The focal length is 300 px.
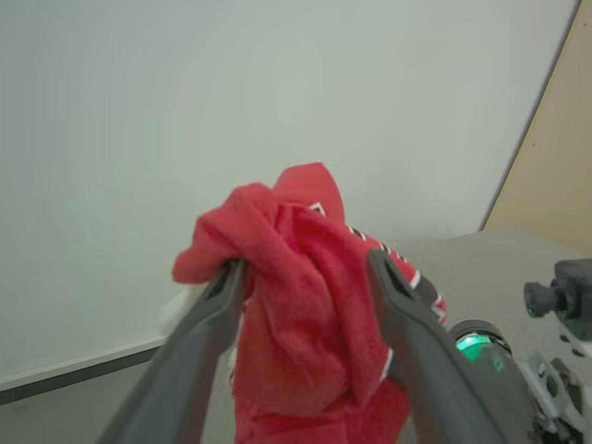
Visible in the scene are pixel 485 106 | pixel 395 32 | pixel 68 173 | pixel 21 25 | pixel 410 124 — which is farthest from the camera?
pixel 485 106

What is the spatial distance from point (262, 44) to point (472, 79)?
84.2 centimetres

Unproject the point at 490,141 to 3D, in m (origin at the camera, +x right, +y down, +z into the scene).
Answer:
(0.873, -0.362, 1.330)

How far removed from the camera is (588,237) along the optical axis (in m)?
1.05

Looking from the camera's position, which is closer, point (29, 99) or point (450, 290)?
point (29, 99)

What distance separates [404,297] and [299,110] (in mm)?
696

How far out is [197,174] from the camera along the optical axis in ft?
2.08

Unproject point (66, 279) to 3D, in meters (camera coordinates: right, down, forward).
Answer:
(-0.436, 0.109, 0.561)

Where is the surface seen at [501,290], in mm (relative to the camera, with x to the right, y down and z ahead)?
(465, 155, 655)

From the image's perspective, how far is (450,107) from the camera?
1.05 metres

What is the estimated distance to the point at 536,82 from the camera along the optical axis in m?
1.21

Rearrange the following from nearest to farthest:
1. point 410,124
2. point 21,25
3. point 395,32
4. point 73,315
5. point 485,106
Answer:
point 21,25 < point 73,315 < point 395,32 < point 410,124 < point 485,106

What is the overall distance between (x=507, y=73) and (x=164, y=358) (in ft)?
5.06

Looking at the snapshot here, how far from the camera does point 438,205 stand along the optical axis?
1.28 metres

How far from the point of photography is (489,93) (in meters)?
1.17

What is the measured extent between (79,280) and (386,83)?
34.74 inches

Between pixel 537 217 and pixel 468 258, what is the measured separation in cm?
61.2

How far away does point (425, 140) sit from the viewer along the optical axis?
1.05m

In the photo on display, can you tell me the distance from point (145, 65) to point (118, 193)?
0.23 m

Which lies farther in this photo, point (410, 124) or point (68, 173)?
point (410, 124)

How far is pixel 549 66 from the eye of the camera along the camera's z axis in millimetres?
1244

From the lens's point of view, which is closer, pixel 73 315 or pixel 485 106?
pixel 73 315

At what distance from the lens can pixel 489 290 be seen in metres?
0.65
